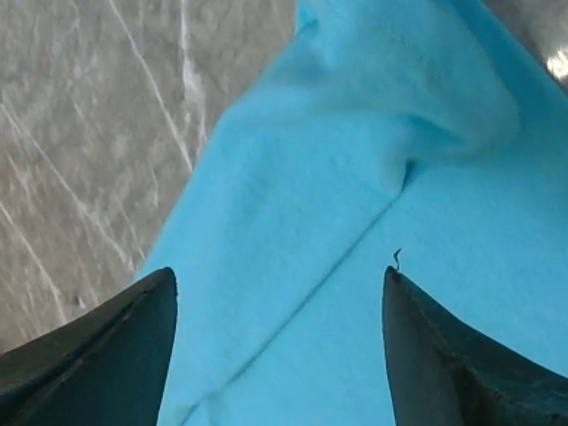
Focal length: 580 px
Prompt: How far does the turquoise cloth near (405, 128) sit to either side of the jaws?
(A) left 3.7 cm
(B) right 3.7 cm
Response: B

